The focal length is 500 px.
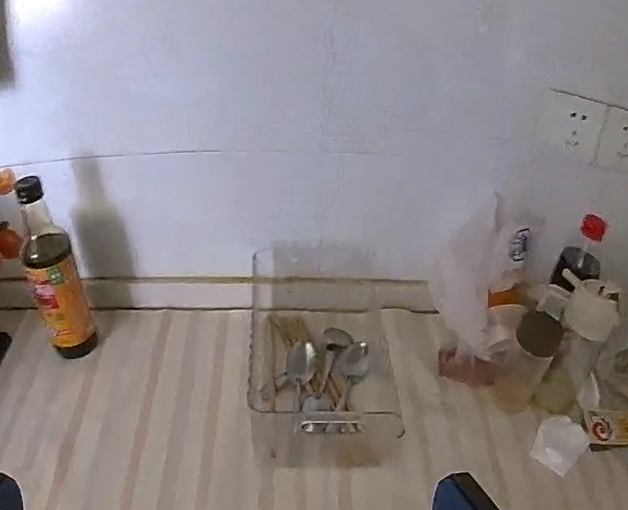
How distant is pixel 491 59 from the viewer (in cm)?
49.4

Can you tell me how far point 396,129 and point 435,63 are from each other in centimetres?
8.9

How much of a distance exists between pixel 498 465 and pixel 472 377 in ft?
0.401

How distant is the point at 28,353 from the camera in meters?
0.568

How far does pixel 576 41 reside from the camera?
0.478m

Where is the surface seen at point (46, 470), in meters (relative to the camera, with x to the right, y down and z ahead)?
(-0.277, 0.224, 0.433)

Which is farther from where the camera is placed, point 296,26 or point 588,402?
point 588,402

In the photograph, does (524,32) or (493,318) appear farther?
(493,318)

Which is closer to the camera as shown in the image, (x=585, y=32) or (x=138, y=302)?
(x=585, y=32)

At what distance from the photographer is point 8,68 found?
1.484 ft

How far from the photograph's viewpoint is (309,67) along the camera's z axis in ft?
1.630

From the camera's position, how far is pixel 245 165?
55.9cm

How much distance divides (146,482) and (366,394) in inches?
10.52

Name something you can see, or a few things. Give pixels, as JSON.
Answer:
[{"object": "clear bin", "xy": [327, 429]}]

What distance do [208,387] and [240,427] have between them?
6.9cm

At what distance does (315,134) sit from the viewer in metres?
0.542

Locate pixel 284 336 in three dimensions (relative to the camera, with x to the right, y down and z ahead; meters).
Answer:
(-0.037, 0.104, 0.626)

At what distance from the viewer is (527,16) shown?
0.465 metres
